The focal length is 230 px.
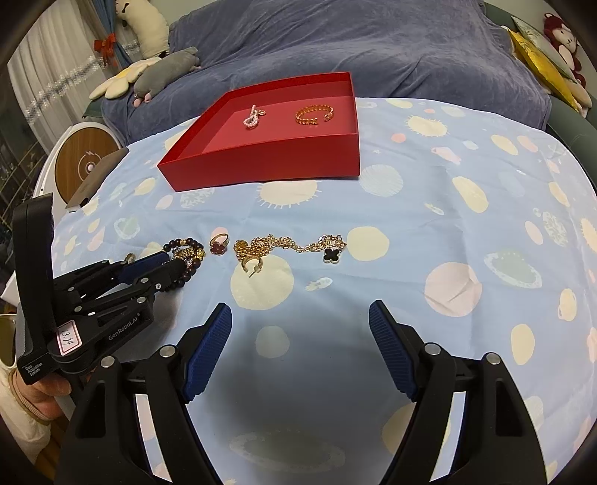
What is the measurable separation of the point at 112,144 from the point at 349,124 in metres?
1.295

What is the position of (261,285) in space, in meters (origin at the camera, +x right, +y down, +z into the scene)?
(-0.029, 0.034, 0.175)

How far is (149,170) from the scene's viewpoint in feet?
1.114

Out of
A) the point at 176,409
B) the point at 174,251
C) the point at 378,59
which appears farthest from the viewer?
the point at 378,59

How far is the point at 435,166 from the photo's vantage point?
8.45 inches

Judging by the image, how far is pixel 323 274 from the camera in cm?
17.1

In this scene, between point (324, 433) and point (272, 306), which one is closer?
point (324, 433)

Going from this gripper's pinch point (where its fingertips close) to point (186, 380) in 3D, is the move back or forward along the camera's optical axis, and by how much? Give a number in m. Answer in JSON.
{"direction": "back", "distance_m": 0.068}

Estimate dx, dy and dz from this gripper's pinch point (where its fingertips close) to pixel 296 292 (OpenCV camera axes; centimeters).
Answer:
(-0.3, 0.0, 3.8)

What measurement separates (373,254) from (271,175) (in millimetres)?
133

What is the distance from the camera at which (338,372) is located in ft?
0.422

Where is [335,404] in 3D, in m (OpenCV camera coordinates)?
(0.023, 0.102, 0.117)

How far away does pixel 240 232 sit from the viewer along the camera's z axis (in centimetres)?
21.1

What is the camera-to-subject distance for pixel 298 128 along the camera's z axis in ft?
0.989

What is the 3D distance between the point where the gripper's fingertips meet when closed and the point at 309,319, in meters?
0.030

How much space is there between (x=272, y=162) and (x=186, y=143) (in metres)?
0.168

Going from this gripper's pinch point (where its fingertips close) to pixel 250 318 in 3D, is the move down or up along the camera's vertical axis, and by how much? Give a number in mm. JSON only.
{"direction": "down", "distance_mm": 20}

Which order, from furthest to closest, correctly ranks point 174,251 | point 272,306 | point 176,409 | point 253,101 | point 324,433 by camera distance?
point 253,101
point 174,251
point 272,306
point 324,433
point 176,409

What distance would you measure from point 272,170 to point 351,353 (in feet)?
0.606

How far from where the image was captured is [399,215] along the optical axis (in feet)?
0.621

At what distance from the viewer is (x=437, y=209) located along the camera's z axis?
0.184 metres

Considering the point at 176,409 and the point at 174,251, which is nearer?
the point at 176,409

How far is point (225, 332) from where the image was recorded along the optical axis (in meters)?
0.104

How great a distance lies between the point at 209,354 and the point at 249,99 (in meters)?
0.436

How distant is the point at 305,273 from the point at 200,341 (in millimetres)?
106

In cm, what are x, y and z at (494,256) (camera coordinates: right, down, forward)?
(17.0, 1.2, 14.6)

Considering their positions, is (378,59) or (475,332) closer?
(475,332)
